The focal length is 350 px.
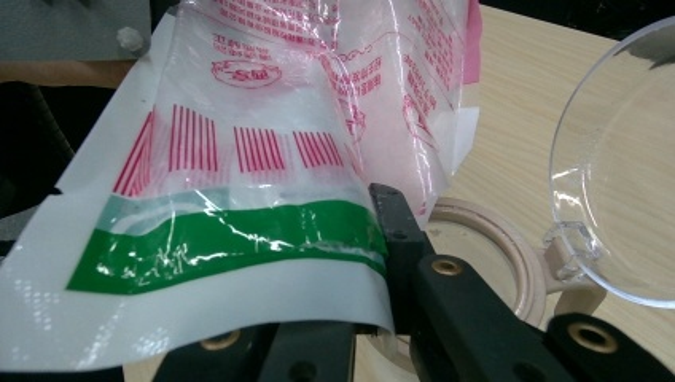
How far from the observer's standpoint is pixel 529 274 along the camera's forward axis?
0.448ft

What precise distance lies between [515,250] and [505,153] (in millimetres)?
193

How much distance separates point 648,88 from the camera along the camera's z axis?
114 mm

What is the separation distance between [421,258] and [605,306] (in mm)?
205

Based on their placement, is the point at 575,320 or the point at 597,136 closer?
the point at 575,320

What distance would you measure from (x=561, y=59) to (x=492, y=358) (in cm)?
46.5

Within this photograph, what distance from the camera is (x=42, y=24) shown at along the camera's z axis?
0.253 ft

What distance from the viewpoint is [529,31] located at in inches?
18.16

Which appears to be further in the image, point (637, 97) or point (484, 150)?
point (484, 150)

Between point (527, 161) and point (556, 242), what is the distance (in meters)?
0.191

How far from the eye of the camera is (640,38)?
101 mm

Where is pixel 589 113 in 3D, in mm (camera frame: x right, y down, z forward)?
(93, -28, 127)

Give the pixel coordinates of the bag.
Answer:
(263,159)

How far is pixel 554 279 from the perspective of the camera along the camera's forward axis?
5.38 inches

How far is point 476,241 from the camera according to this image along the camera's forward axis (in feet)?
0.528

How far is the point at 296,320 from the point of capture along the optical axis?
0.058 metres

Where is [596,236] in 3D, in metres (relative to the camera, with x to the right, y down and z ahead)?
(0.096, 0.017, 0.127)

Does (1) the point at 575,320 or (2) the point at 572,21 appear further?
(2) the point at 572,21
